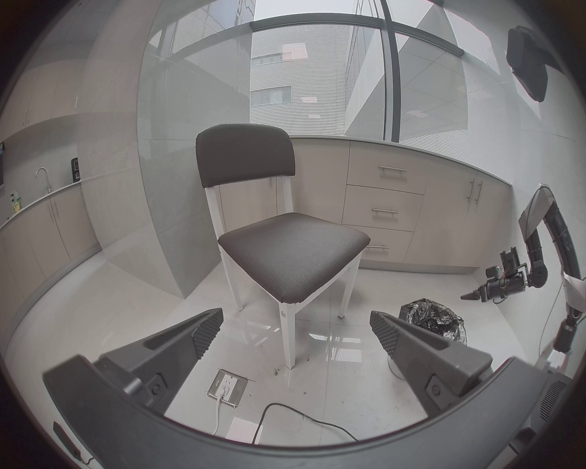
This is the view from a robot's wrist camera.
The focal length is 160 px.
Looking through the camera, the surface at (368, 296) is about 31.9in away.
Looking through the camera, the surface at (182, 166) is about 25.5in away.
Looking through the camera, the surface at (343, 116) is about 42.1in away.
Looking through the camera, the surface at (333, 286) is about 35.4in away.
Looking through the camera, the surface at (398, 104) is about 32.1in away.
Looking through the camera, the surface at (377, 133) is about 41.5in away.
